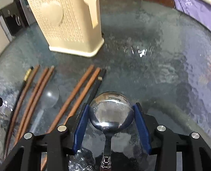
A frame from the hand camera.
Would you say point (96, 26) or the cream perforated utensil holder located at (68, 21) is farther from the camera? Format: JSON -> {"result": "point (96, 26)"}
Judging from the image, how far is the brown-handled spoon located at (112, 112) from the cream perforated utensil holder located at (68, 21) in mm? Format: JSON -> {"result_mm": 166}
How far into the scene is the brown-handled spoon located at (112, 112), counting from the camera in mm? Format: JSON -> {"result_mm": 108}
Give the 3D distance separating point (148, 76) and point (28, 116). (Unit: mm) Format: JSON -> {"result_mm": 215}
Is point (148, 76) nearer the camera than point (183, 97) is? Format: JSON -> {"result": false}
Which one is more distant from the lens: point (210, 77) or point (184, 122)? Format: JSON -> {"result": "point (210, 77)"}
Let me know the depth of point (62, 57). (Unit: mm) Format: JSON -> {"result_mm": 247}
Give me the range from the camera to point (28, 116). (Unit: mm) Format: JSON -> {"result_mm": 165}
